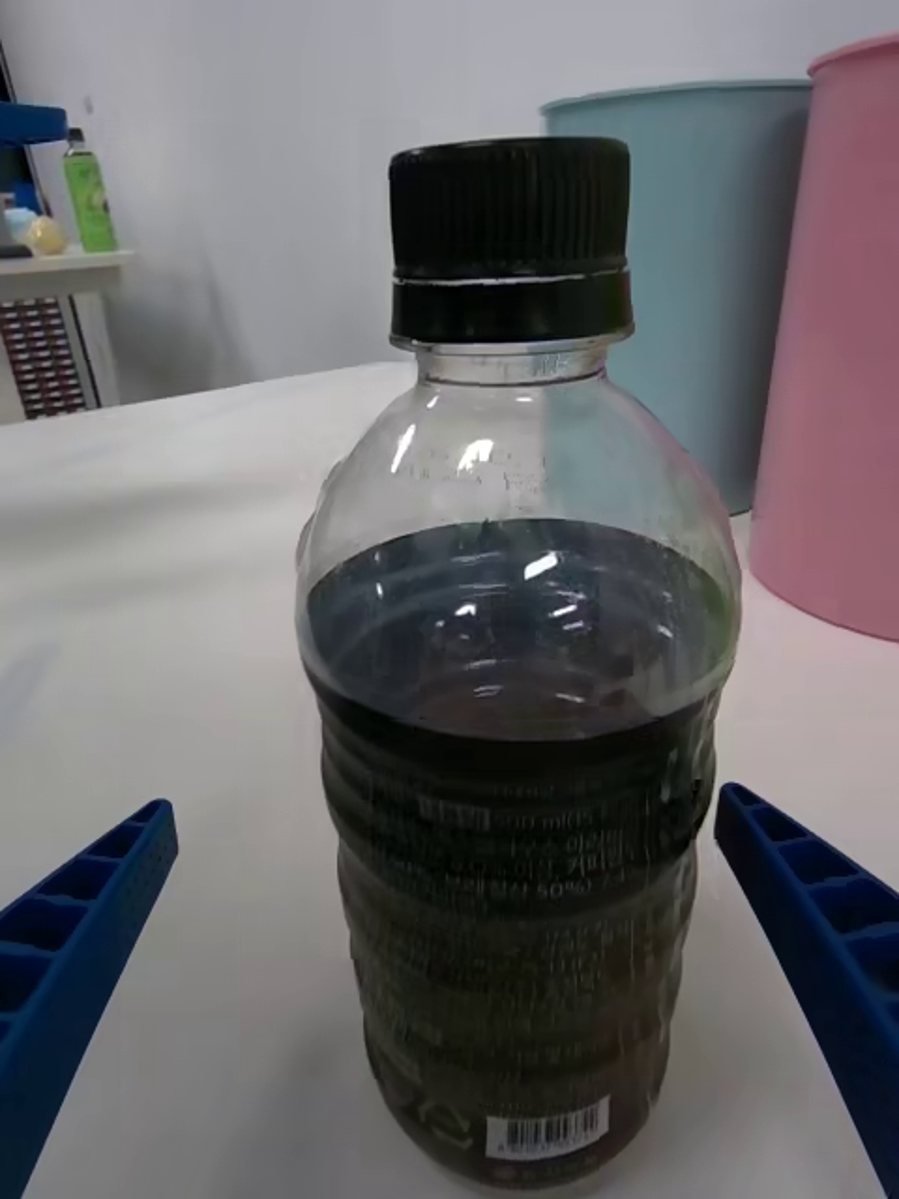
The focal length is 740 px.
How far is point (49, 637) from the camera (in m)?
0.353
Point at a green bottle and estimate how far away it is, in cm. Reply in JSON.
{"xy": [83, 173], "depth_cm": 132.1}
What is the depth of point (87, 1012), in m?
0.101
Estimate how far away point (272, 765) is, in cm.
26.6
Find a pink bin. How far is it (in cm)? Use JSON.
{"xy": [825, 521], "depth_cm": 32.2}
